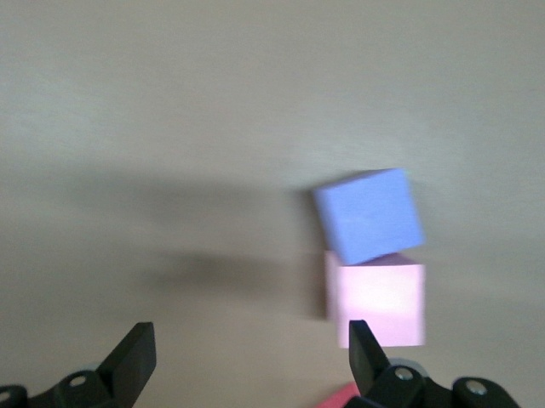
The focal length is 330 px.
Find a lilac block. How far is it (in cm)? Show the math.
Location: (368, 212)
Edge pixels: (357, 177), (381, 255)
Size in pixels = √((381 − 357)² + (255 − 177)²) = 82 px
Real size ≈ 6.0 cm
Depth = focal length × real size / size in pixels = 330 × 6.0 / 82 = 24.1 cm
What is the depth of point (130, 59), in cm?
27.9
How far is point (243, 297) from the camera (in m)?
0.297
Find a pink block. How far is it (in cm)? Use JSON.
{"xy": [379, 292], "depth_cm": 24.6}
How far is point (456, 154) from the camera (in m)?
0.287
